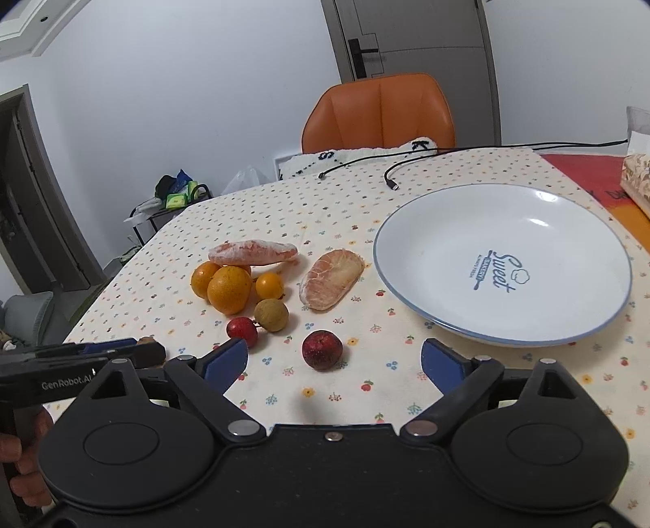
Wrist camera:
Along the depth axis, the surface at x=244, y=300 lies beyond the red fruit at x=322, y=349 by 0.06 m.
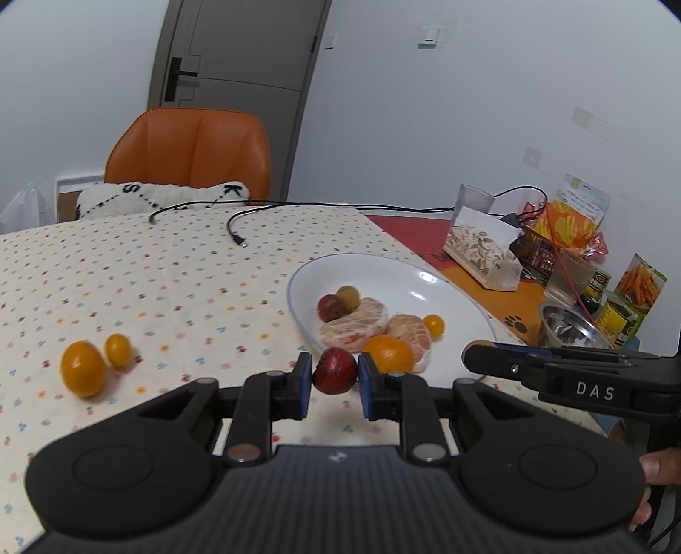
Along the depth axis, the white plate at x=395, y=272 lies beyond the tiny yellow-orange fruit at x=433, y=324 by 0.07 m.
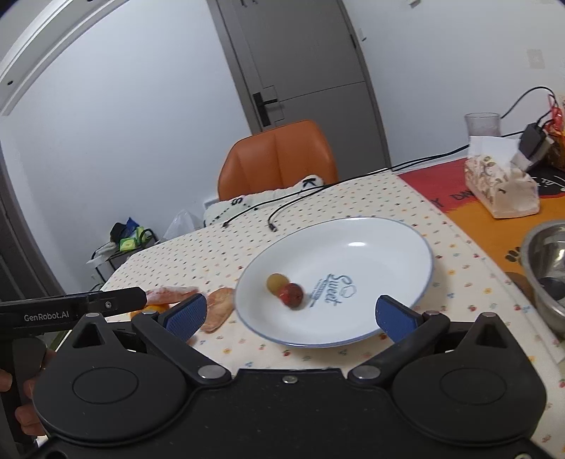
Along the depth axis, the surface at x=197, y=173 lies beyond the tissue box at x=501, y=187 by 1.49 m.
